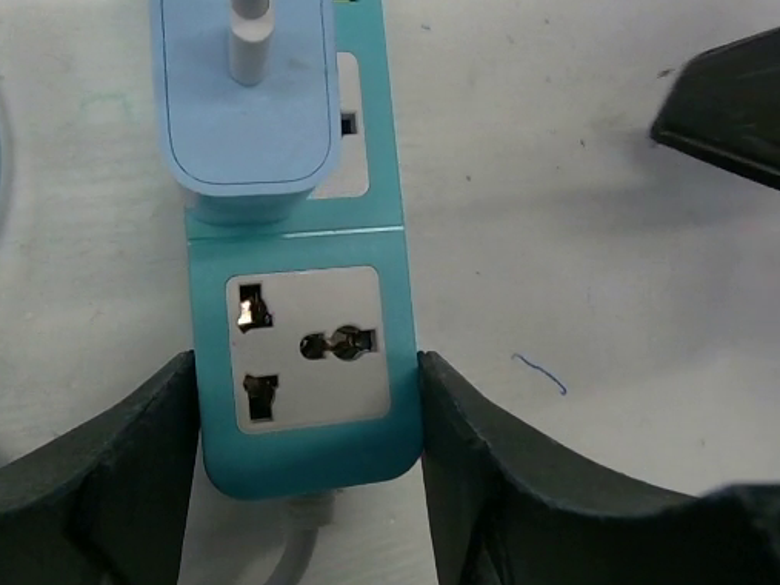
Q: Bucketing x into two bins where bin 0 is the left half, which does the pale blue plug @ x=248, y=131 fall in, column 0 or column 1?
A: column 0
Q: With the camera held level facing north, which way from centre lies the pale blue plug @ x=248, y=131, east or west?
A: west
